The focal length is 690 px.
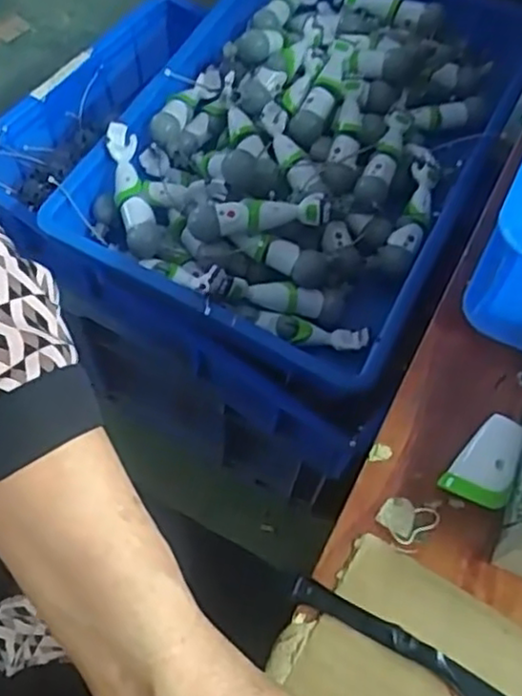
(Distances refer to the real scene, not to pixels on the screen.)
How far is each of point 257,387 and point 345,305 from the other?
0.125m

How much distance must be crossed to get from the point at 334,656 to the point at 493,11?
0.816 metres

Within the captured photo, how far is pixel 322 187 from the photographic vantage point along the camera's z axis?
2.321 feet

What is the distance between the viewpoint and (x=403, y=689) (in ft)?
0.965

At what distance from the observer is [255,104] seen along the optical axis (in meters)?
0.773

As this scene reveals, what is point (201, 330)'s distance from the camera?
0.694 m

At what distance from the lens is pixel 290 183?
2.367ft

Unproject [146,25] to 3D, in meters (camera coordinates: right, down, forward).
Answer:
(-0.163, -0.455, 0.953)

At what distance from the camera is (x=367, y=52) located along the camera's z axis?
2.667 ft

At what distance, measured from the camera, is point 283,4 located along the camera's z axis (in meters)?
0.875

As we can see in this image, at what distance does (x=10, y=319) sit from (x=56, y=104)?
732 millimetres

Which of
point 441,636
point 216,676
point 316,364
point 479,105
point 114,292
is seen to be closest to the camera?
point 216,676

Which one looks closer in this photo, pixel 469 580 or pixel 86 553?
pixel 86 553

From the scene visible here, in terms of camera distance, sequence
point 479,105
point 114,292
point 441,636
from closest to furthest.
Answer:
1. point 441,636
2. point 114,292
3. point 479,105

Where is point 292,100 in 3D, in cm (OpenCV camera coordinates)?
(3.3, -27.7, 77.5)

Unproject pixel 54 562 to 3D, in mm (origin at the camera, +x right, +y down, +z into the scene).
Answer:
(-75, 78, 243)

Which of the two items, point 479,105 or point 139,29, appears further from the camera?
point 139,29

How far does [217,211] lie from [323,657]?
0.472 metres

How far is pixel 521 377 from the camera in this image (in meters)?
0.372

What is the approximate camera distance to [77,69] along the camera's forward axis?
89.6 cm

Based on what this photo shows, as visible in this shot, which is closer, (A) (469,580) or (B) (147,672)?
(B) (147,672)

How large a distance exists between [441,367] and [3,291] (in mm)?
232

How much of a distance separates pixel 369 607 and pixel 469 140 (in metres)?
0.590
